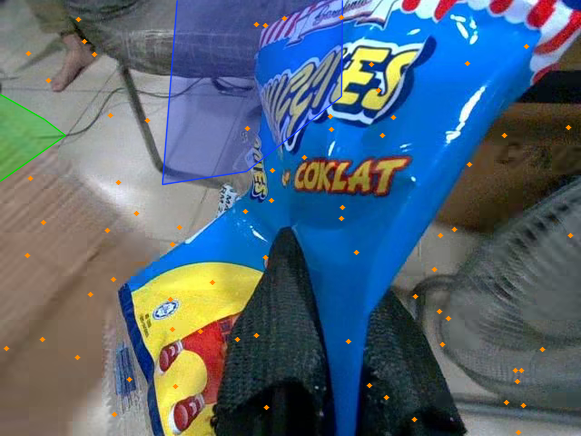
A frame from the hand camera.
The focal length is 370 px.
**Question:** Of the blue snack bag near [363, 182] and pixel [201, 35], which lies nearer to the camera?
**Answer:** blue snack bag near [363, 182]

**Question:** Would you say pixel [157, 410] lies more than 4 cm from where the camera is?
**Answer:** Yes

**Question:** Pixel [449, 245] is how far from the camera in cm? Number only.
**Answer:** 83.6

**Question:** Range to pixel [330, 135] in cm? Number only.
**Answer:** 7.2

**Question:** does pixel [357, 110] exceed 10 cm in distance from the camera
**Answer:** No

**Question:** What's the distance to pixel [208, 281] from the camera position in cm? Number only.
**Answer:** 12.0

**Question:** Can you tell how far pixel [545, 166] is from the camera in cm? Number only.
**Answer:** 62.3

